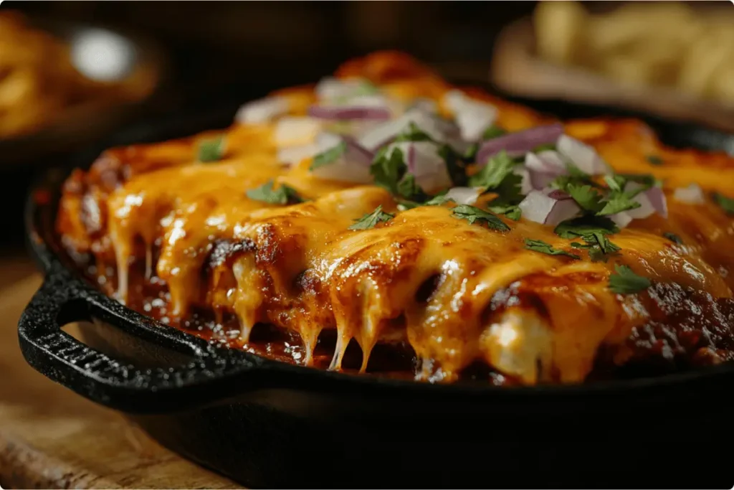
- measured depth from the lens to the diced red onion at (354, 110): 43 centimetres
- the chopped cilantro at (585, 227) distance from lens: 34 centimetres
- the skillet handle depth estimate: 31 centimetres
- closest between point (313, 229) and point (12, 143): point (313, 229)
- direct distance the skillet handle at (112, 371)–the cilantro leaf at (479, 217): 10 centimetres
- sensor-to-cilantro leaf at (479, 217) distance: 33 centimetres
